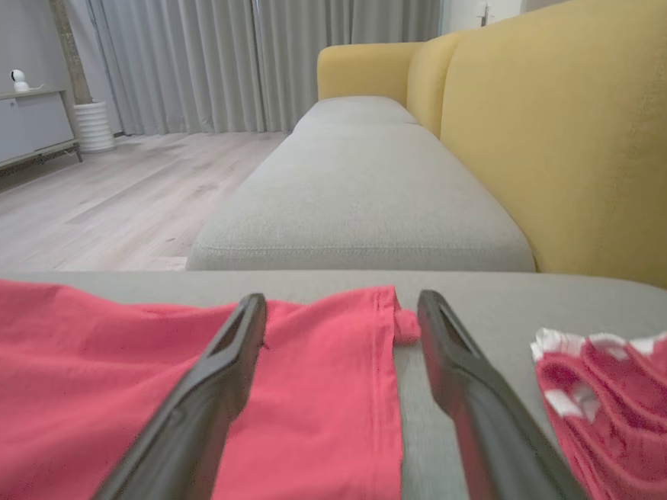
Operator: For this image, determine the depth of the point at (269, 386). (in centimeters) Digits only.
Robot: 23.6
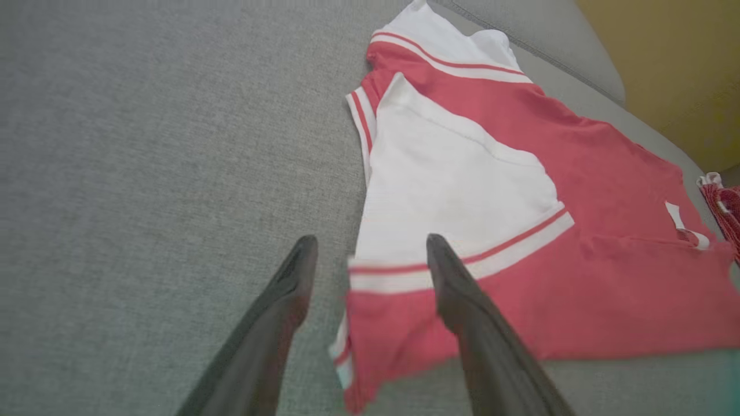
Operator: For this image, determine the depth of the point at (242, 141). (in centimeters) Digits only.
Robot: 14.6
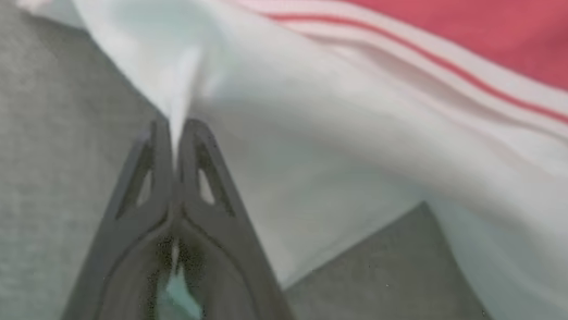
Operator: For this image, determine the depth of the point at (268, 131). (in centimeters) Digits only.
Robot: 10.9
